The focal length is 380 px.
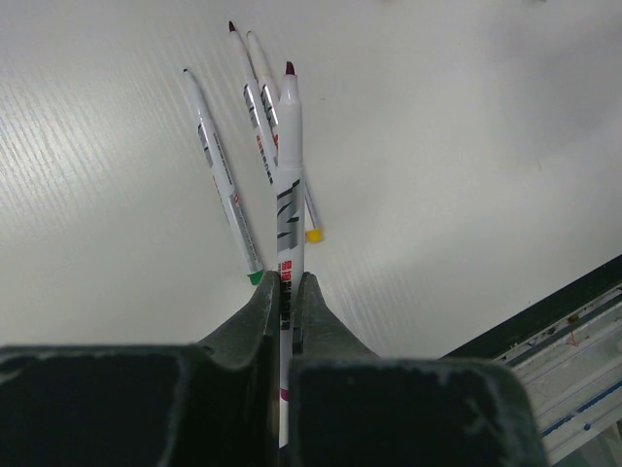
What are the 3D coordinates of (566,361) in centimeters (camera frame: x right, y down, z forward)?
(20.0, 9.8, 29.4)

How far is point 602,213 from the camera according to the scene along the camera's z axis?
297mm

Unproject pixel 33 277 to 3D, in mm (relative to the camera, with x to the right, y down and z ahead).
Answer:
(-149, 23, 203)

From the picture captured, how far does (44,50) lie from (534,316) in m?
0.364

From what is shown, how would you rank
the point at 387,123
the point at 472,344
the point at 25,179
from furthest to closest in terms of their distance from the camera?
the point at 472,344 > the point at 387,123 > the point at 25,179

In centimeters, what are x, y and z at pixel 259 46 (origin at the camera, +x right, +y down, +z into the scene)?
(-3.0, -11.3, 22.4)

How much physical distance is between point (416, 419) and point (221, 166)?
20.4 cm

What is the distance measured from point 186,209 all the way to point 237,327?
0.146 meters

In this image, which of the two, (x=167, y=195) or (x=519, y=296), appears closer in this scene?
(x=167, y=195)

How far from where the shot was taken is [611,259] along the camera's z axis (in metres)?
0.302

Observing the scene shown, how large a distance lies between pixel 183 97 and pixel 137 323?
132 millimetres

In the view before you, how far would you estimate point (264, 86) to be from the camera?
8.77 inches

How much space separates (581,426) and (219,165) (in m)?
0.337

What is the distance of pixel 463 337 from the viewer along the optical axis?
0.891ft

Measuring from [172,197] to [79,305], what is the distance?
0.078 metres

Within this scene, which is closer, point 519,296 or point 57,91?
point 57,91

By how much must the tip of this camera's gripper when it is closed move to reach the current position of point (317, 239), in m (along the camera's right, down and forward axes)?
(0.003, -0.016, 0.086)

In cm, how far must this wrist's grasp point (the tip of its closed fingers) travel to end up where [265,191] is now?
9.8

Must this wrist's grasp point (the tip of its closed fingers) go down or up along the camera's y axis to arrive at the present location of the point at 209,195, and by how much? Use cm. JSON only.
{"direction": "up", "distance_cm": 4.3}

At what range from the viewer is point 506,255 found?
0.909 ft

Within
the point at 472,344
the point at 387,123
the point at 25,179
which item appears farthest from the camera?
the point at 472,344

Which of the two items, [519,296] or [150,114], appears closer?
[150,114]

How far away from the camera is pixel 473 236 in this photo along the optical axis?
0.269m

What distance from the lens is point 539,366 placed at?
290 mm

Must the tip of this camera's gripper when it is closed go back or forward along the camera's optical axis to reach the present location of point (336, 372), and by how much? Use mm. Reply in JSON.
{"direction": "back", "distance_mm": 116}

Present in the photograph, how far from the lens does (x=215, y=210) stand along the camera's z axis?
0.225 m

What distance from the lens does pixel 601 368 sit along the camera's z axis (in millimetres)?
302
